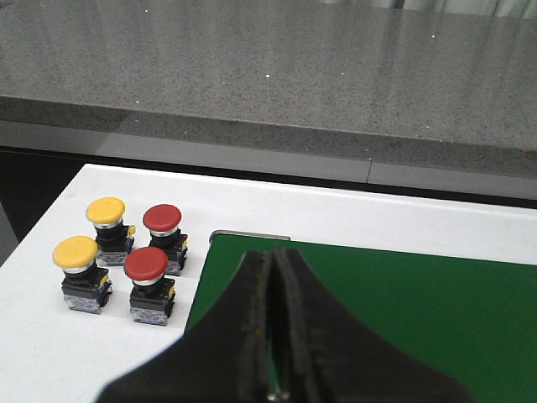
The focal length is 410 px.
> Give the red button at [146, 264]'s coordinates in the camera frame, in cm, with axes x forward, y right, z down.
36.7, -10.9, 7.2
